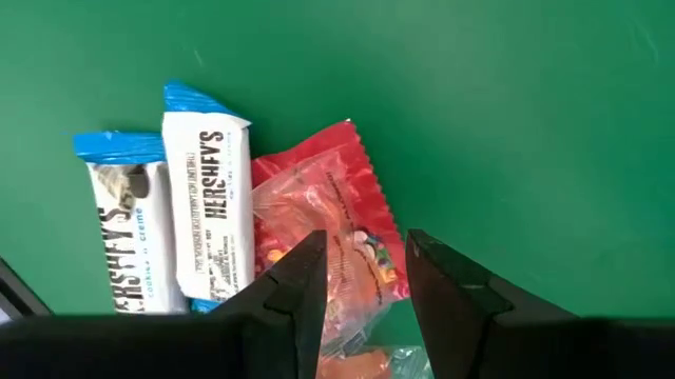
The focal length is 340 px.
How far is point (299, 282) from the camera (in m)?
0.069
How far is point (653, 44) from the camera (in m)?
0.109
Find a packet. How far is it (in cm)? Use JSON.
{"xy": [122, 156], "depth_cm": 12.6}
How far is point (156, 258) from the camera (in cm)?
13.1
